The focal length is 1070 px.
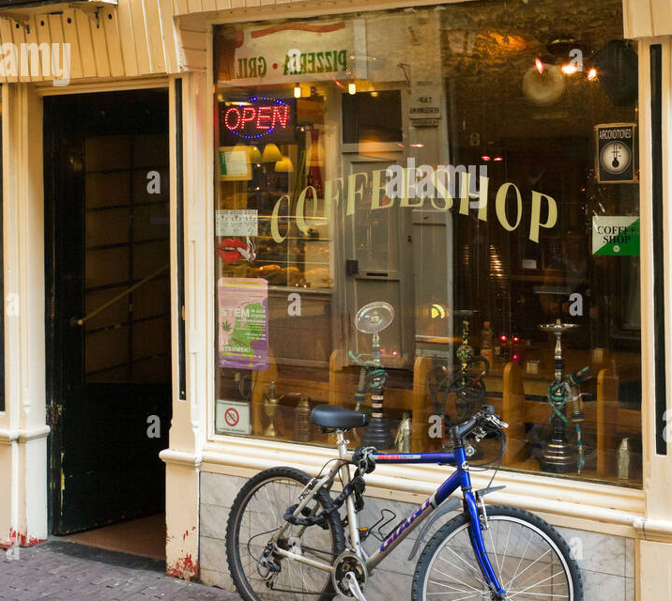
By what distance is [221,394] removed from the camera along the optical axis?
22.6 feet

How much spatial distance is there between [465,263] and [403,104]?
3.28 ft

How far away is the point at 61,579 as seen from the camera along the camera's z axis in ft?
23.1

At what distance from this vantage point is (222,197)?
6806 mm

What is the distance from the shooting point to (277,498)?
6264 mm

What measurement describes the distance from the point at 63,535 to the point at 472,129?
4.31 meters

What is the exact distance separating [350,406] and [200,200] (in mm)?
1592

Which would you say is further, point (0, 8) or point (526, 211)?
point (0, 8)

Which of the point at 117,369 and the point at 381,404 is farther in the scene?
the point at 117,369

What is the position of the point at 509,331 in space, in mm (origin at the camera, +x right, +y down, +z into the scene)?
(946, 167, 5802)

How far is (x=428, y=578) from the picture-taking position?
5.34 metres

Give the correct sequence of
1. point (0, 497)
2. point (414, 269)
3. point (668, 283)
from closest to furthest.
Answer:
point (668, 283)
point (414, 269)
point (0, 497)

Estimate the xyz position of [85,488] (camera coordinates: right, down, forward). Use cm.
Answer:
(-181, 136, 812)

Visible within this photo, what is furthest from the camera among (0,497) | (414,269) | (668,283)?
(0,497)

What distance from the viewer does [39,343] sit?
7819 millimetres

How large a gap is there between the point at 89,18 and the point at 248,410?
2.72 m

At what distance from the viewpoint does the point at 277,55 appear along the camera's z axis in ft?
21.5

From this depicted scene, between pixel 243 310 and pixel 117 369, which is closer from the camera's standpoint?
pixel 243 310

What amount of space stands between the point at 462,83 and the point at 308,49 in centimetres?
109

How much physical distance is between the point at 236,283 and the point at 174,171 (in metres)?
0.82

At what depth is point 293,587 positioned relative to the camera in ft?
20.1

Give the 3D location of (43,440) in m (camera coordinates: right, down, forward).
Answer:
(-2.05, 0.98, 7.86)

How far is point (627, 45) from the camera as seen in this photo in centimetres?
520
